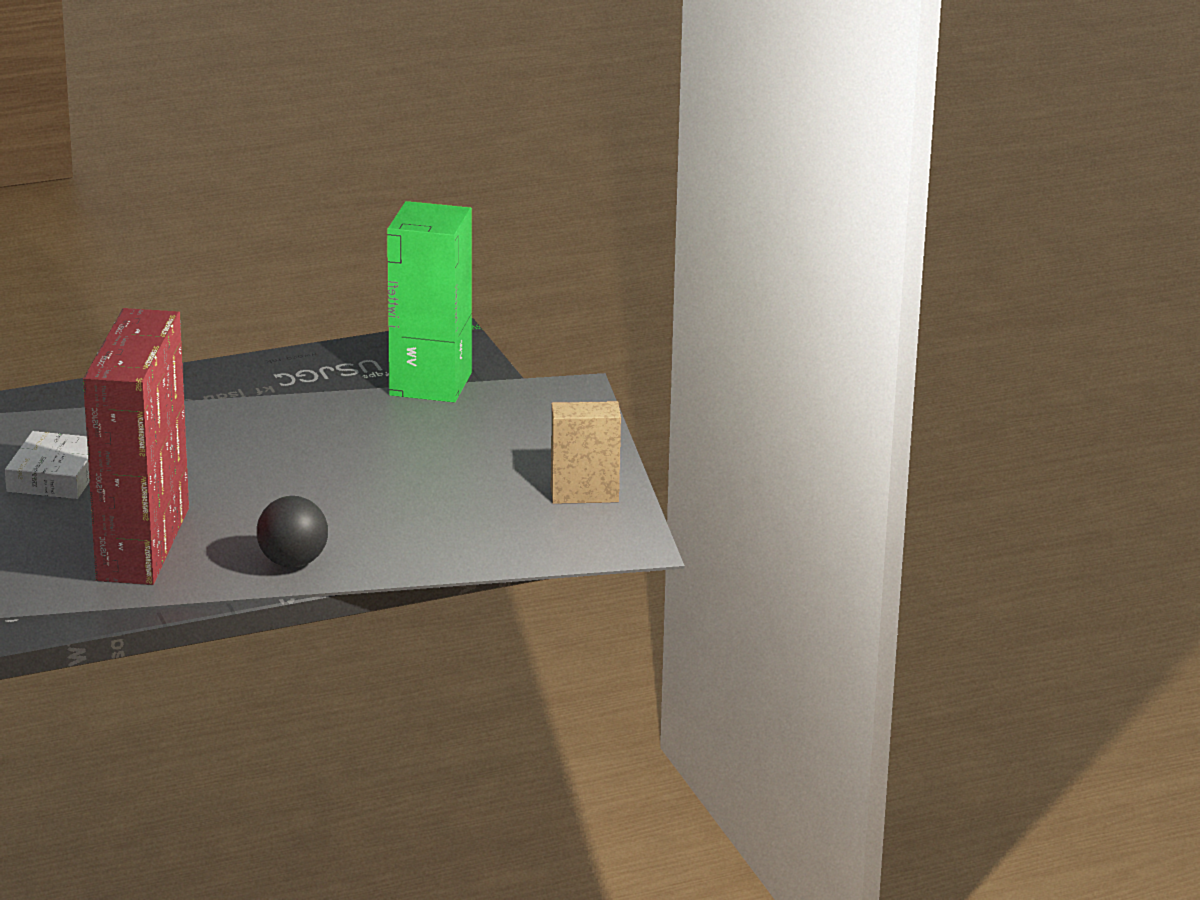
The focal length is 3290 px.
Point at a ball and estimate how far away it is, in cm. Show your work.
Location: (292, 531)
Opposite edges: (256, 532), (327, 532)
Span in the image = 327 - 256 = 71 px
Physical span ≈ 6.5 cm
Distance from the camera = focal length · physical span / span in the image = 3290 · 6.5 / 71 = 301.2 cm
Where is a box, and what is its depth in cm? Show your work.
Location: (585, 452)
Opposite edges: (586, 402), (586, 502)
Span in the image = 502 - 402 = 100 px
Physical span ≈ 9.9 cm
Distance from the camera = focal length · physical span / span in the image = 3290 · 9.9 / 100 = 325.7 cm
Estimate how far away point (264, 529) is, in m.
3.034
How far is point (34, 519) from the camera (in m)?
3.139
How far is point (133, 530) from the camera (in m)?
3.007
